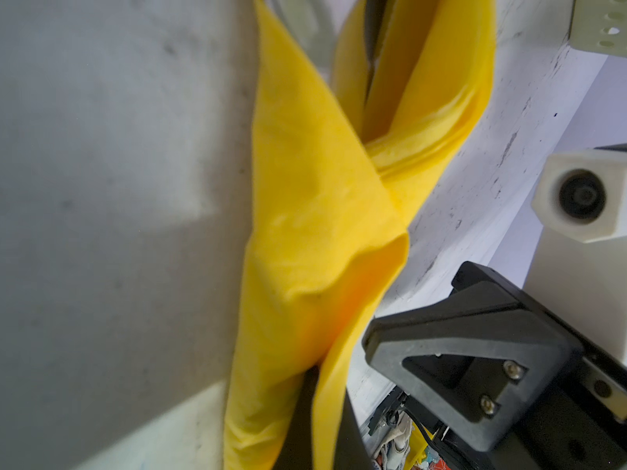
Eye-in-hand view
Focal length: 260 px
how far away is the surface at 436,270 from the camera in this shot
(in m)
0.23m
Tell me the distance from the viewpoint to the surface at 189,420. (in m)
0.09m
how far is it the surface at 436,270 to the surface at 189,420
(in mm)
206mm
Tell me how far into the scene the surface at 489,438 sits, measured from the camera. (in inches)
5in
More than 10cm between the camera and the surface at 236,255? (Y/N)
N
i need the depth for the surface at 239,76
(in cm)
5cm
